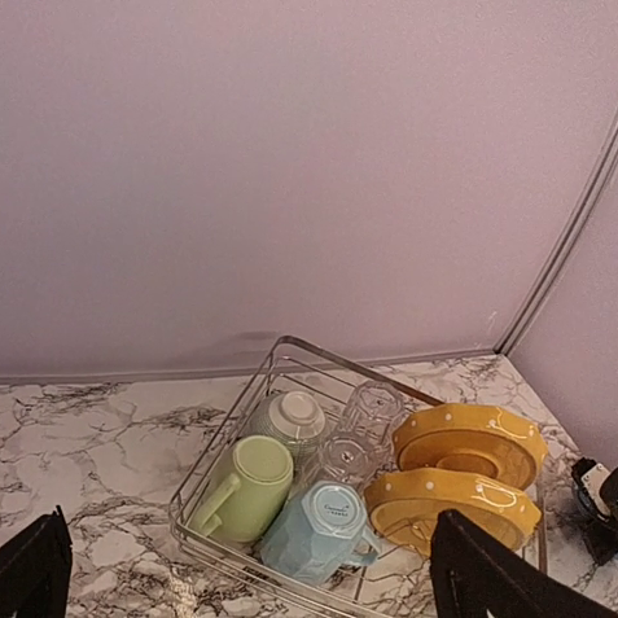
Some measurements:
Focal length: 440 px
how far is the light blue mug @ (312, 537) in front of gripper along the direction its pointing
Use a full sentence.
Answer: The forward distance from the fingertips along the tool axis to the light blue mug @ (312, 537) is 163 mm.
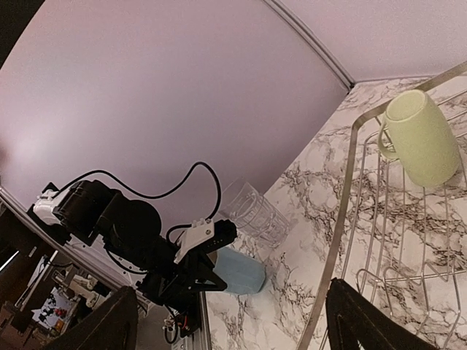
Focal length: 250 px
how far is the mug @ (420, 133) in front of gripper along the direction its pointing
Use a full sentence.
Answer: The forward distance from the fingertips along the tool axis to the mug @ (420, 133) is 144 mm.
